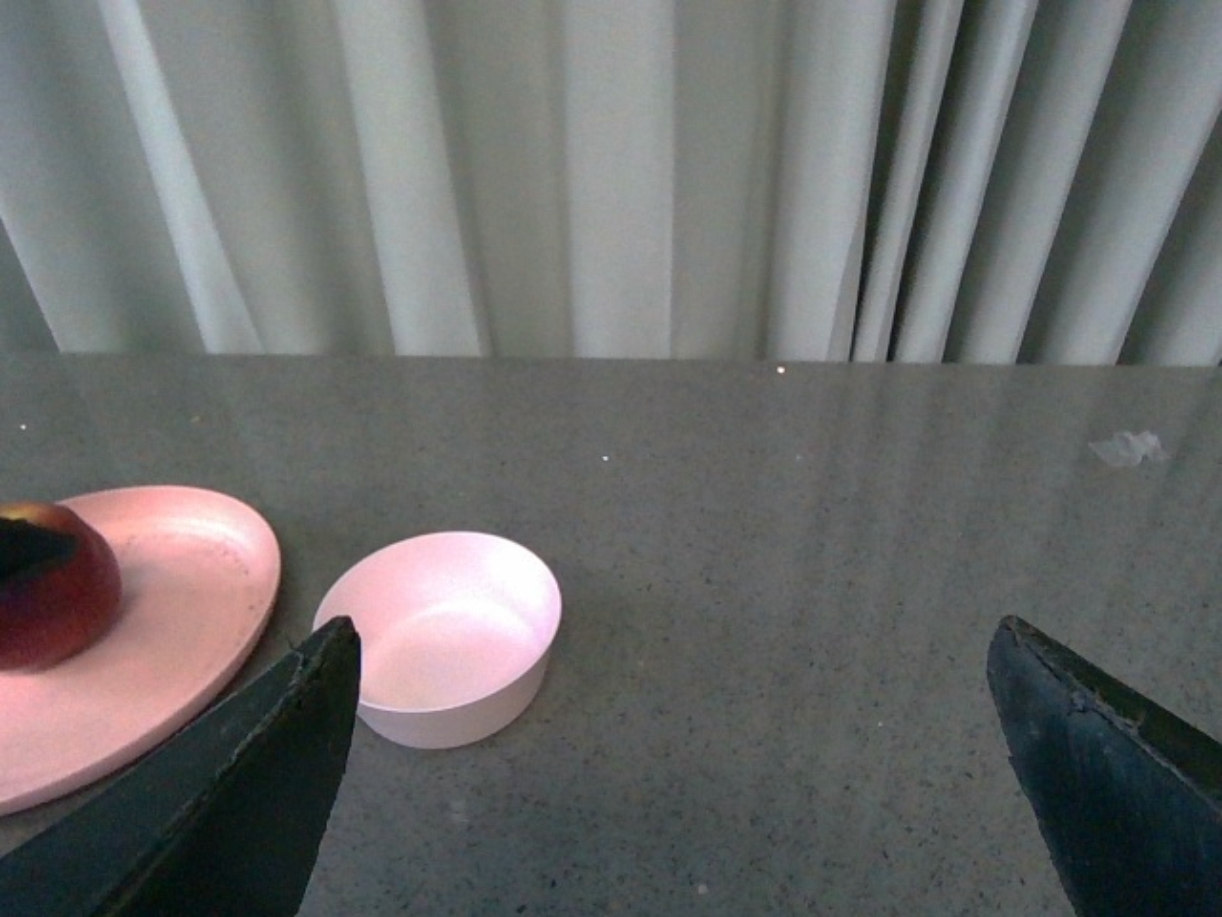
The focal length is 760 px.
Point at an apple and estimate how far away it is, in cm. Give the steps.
Location: (62, 591)
Edge pixels: (61, 507), (61, 660)
Apparent size = 660 - 507 = 153 px
Actual size ≈ 8.1 cm
Distance from the camera = focal length × actual size / apparent size = 760 × 8.1 / 153 = 40.2 cm
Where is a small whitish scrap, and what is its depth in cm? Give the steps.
Location: (1127, 447)
Edge pixels: (1093, 449), (1163, 449)
Apparent size = 1163 - 1093 = 70 px
Actual size ≈ 5.6 cm
Distance from the camera = focal length × actual size / apparent size = 760 × 5.6 / 70 = 60.8 cm
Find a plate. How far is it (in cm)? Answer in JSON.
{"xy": [197, 553], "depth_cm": 48.6}
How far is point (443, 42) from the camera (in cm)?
59.5
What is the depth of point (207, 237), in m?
0.673
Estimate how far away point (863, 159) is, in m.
0.595
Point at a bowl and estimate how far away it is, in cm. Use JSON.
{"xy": [451, 610], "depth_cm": 44.1}
